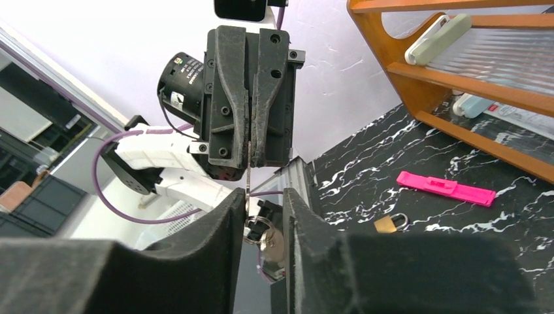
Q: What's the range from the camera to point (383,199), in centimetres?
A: I'd say 55.9 cm.
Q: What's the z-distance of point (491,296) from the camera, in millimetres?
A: The camera is 30 mm from point (491,296).
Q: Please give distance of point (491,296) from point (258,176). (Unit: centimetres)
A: It's about 87.0 cm.
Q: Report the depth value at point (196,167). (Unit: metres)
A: Close to 0.407 m.
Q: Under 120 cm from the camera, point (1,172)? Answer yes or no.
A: no
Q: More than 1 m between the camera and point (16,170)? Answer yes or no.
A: yes
